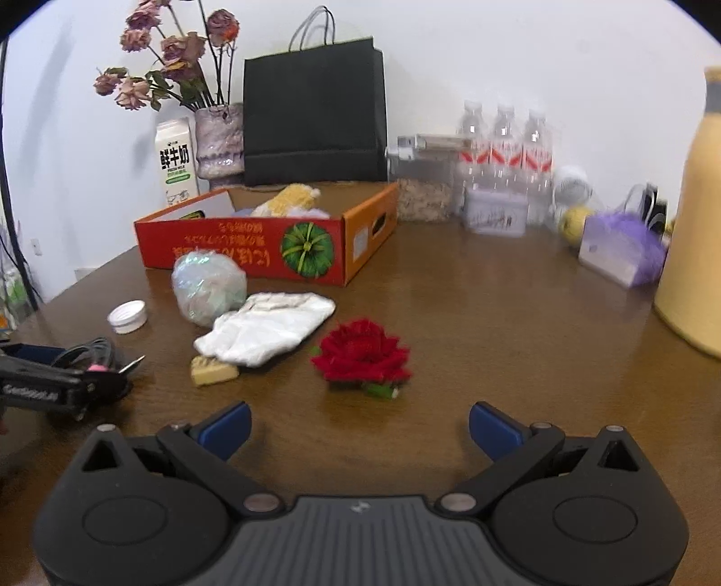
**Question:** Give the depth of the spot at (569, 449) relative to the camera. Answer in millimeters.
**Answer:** 75 mm

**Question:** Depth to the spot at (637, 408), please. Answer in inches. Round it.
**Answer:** 7 in

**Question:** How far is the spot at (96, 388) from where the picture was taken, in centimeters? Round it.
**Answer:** 17 cm

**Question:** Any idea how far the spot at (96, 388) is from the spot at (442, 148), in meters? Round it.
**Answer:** 0.51 m

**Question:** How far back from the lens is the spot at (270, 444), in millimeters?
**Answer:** 167 mm

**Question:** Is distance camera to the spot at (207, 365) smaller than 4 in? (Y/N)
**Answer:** N

